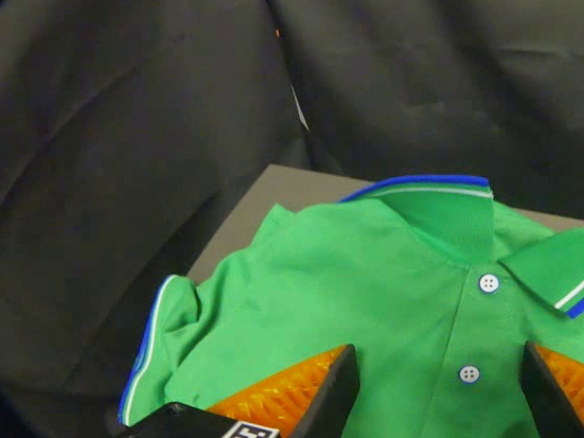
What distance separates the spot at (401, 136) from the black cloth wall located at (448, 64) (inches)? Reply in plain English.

Around 9.5 inches.

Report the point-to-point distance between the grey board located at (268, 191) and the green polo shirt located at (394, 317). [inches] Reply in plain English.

Around 8.1 inches.

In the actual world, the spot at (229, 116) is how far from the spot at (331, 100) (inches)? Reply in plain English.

~9.7 inches

